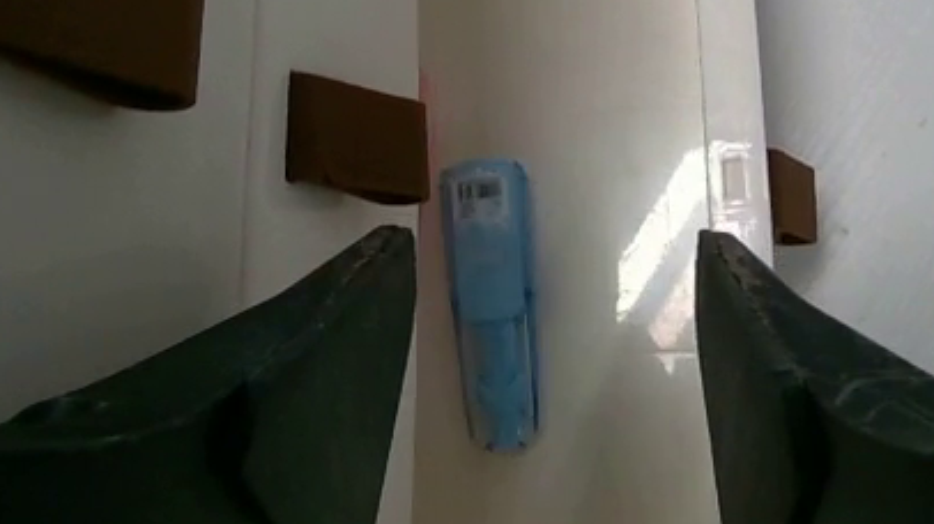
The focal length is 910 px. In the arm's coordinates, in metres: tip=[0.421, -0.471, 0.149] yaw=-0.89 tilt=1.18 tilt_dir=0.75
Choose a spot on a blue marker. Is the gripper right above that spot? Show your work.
Blue marker: pixel (486, 191)
Spot straight below the gripper: (643, 325)
Gap right in the picture ~ -0.044 m
Gap up in the picture ~ 0.038 m
Picture right, in the arm's axes = (cos(yaw), sin(yaw)) = (cos(-0.89), sin(-0.89)) = (0.629, -0.777)
Picture up, in the arm's axes = (-sin(yaw), cos(yaw)) = (0.777, 0.629)
Move = gap right * picture right + gap up * picture up = -0.044 * (0.629, -0.777) + 0.038 * (0.777, 0.629) = (0.002, 0.058) m
Goal = tip + move = (0.421, -0.471) + (0.002, 0.058) = (0.423, -0.413) m
Length of the move = sqrt(0.002**2 + 0.058**2) = 0.058 m
Lined up (within 0.02 m)? 0.058 >= 0.02, so no
